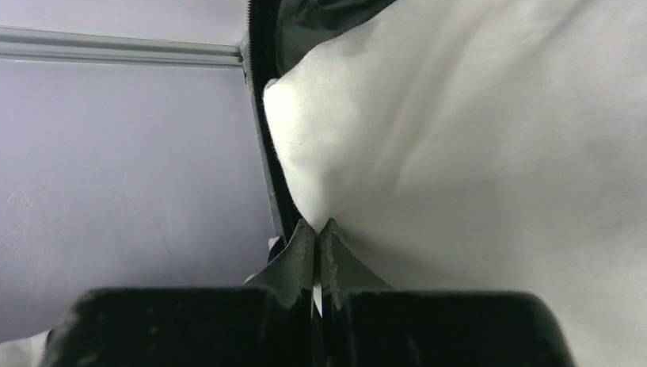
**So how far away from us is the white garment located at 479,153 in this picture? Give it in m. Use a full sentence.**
The white garment located at 479,153 is at a depth of 0.17 meters.

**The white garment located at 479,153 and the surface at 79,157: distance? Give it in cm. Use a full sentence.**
In the real scene, the white garment located at 479,153 and the surface at 79,157 are separated by 53 centimeters, point to point.

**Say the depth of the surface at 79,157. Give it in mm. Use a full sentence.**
Along the camera's viewing axis, the surface at 79,157 is 483 millimeters out.

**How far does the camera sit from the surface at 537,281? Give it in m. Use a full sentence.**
In this image, the depth of the surface at 537,281 is roughly 0.15 meters.

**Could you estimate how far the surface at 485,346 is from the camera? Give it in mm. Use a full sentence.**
The surface at 485,346 sits 30 millimeters from the camera.

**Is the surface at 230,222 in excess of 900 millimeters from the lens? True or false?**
False.

